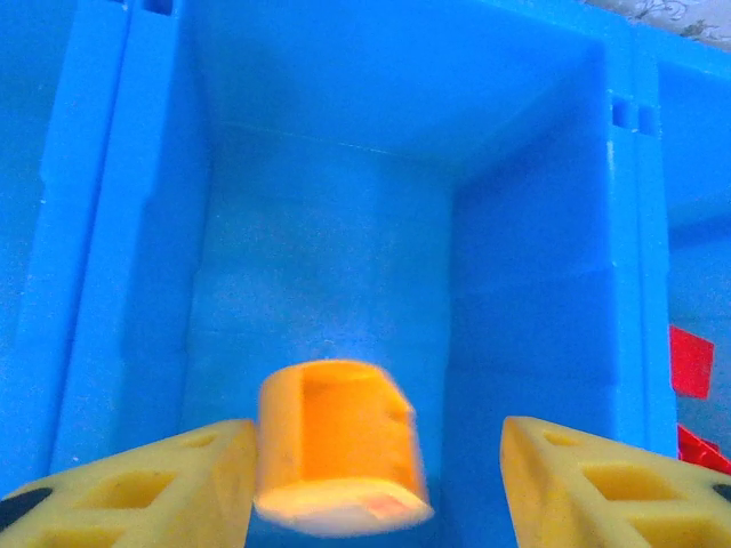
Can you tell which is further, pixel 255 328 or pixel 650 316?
pixel 255 328

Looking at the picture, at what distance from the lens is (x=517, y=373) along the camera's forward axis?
17.7 centimetres

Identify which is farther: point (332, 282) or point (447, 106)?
point (332, 282)

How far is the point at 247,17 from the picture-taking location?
0.478 feet

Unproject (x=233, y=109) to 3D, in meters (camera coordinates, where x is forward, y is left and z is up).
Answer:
(0.194, 0.060, 0.072)

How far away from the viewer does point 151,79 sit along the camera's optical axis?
0.106 metres

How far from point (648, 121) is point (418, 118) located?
0.291ft

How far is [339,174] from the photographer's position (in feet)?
0.753

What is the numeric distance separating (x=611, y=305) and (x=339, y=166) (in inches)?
5.68

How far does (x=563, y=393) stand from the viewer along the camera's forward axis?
15.1cm

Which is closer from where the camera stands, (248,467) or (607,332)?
(248,467)

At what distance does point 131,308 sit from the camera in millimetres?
104

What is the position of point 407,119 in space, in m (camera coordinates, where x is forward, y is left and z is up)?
(0.200, -0.016, 0.069)

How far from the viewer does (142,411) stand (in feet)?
0.390

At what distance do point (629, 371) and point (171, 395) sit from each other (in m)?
0.157

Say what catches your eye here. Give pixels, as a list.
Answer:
- blurred orange brick (337, 438)

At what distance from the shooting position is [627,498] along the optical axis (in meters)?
0.070

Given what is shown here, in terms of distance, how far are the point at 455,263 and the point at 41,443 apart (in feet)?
0.619
